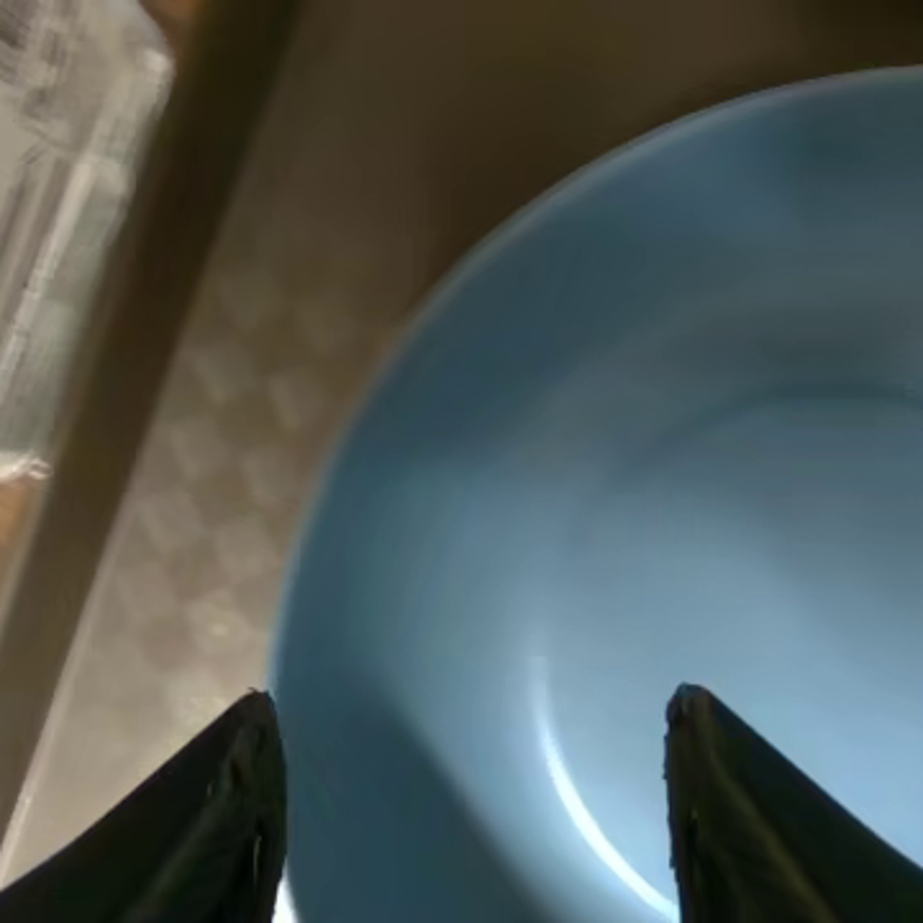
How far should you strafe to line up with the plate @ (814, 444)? right 7.2 cm
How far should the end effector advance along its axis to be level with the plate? approximately 8.2 cm
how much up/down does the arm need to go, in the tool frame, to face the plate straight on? up 0.4 cm
